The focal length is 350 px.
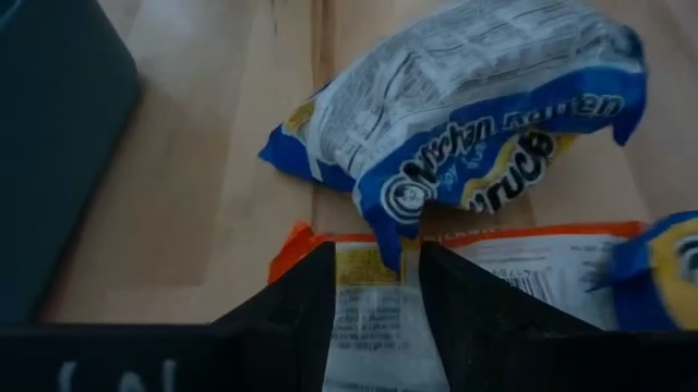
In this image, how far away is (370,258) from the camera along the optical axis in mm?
108

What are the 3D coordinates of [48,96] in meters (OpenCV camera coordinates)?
(-0.131, -0.045, 0.151)

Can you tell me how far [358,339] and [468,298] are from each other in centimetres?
3.7

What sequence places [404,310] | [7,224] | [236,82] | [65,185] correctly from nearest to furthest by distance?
[404,310] < [7,224] < [65,185] < [236,82]

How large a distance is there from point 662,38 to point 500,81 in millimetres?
151

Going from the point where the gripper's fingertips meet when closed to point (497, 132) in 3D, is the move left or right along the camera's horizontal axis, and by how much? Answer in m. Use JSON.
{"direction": "right", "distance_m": 0.032}

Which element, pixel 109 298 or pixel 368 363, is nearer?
pixel 368 363

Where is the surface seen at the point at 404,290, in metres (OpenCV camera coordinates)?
(0.015, 0.026, 0.101)

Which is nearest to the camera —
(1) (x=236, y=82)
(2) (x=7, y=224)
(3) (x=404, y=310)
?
(3) (x=404, y=310)

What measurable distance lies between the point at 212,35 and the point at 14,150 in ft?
0.45

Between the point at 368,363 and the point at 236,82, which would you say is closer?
the point at 368,363

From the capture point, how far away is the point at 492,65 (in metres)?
0.10

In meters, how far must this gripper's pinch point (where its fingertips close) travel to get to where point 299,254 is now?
0.03

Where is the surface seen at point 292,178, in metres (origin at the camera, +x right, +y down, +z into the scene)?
(-0.028, -0.010, 0.170)

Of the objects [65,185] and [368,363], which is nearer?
[368,363]

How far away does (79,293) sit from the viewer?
157mm

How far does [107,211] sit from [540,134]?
0.20 m

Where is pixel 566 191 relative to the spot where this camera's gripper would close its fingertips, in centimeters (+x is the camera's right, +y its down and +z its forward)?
(8.0, -2.3, 3.8)

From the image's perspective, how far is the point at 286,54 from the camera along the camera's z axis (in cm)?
21.3

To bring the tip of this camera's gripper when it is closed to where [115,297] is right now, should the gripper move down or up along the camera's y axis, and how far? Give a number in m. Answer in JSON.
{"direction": "down", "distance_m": 0.024}

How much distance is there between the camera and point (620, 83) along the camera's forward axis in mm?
101

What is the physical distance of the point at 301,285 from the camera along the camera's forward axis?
74mm

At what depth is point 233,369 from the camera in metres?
0.04

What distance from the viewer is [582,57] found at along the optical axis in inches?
3.95

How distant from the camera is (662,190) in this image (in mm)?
141

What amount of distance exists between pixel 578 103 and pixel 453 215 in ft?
0.20

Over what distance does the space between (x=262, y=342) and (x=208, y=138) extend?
0.555 feet
